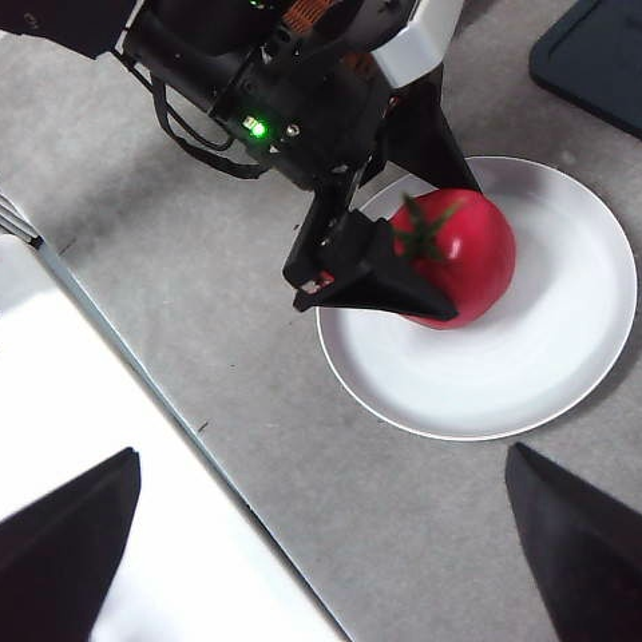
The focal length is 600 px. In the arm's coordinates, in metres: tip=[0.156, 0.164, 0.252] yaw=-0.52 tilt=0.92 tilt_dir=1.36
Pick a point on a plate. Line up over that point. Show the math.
Plate: at (554, 361)
Going straight down, the gripper lands at: (484, 572)
Offset right in the image ≈ 0.052 m
Offset up in the image ≈ 0.107 m
Image right, in the arm's axes = (cos(yaw), sin(yaw)) = (cos(-0.52), sin(-0.52)) = (0.868, -0.497)
Image up, in the arm's axes = (-sin(yaw), cos(yaw)) = (0.497, 0.868)
Move = offset right * image right + offset up * image up = 0.052 * (0.868, -0.497) + 0.107 * (0.497, 0.868) = (0.098, 0.067) m
New position = tip + move = (0.156, 0.164) + (0.098, 0.067) = (0.254, 0.231) m
Distance to move = sqrt(0.098^2 + 0.067^2) = 0.119 m
Lined up before moving (within 0.02 m)? 0.119 >= 0.02, so no
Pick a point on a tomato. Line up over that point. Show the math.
Tomato: at (466, 261)
Going straight down, the gripper lands at: (484, 572)
Offset right in the image ≈ 0.017 m, after correcting for the viewing angle (in raw pixels, the point is left of the landing spot)
Offset up in the image ≈ 0.143 m
Image right, in the arm's axes = (cos(yaw), sin(yaw)) = (cos(-0.52), sin(-0.52)) = (0.868, -0.497)
Image up, in the arm's axes = (-sin(yaw), cos(yaw)) = (0.497, 0.868)
Move = offset right * image right + offset up * image up = 0.017 * (0.868, -0.497) + 0.143 * (0.497, 0.868) = (0.086, 0.116) m
New position = tip + move = (0.156, 0.164) + (0.086, 0.116) = (0.242, 0.280) m
Distance to move = sqrt(0.086^2 + 0.116^2) = 0.144 m
Lined up before moving (within 0.02 m)? 0.144 >= 0.02, so no
